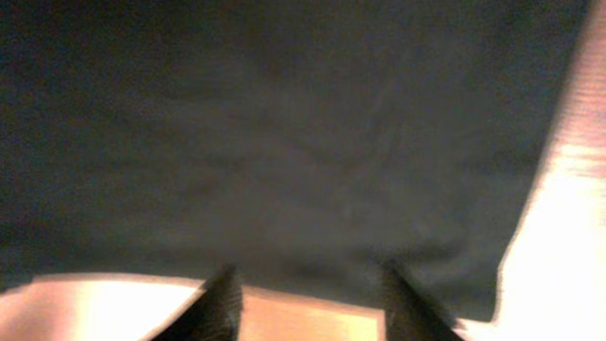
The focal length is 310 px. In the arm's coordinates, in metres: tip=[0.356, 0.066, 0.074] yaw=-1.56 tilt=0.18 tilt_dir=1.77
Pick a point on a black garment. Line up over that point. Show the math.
Black garment: pixel (295, 138)
Going straight down, the gripper lands at: (328, 163)
Gap right in the image ~ -0.019 m
Gap up in the image ~ 0.014 m
Image right, in the arm's axes = (cos(yaw), sin(yaw)) = (cos(-1.56), sin(-1.56)) = (0.011, -1.000)
Image up, in the arm's axes = (-sin(yaw), cos(yaw)) = (1.000, 0.011)
Move = gap right * image right + gap up * image up = -0.019 * (0.011, -1.000) + 0.014 * (1.000, 0.011) = (0.014, 0.019) m
Target = tip + move = (0.356, 0.066) + (0.014, 0.019) = (0.370, 0.085) m
Distance to move = sqrt(0.014**2 + 0.019**2) = 0.024 m
Lined up before moving (within 0.02 m)? 0.024 >= 0.02, so no
